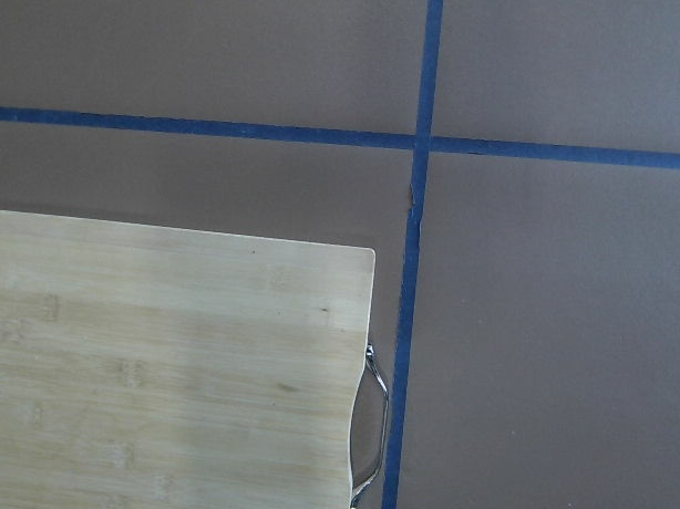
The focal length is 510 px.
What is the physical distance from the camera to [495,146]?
0.35 m

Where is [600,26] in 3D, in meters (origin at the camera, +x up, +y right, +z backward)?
(0.153, 0.174, -0.338)

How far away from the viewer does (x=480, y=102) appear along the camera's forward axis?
346mm

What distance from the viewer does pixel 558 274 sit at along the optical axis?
346mm

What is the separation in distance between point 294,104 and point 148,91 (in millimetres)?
104

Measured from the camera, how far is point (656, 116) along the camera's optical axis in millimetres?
338

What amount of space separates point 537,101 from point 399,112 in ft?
0.30

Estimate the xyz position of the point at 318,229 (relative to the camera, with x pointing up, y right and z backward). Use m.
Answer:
(0.017, -0.015, -0.356)

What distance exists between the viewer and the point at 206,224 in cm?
36.2

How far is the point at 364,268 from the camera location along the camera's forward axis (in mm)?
348

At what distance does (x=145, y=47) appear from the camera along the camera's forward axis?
0.36 meters

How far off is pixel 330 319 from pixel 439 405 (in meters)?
0.10

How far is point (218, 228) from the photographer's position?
1.184ft

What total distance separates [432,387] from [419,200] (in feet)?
0.43

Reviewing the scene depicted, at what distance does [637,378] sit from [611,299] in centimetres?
5.7

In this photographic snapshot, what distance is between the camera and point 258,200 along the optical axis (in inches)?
14.12

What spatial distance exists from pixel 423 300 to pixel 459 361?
49mm

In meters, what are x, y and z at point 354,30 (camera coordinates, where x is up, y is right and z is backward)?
(0.154, 0.010, -0.350)
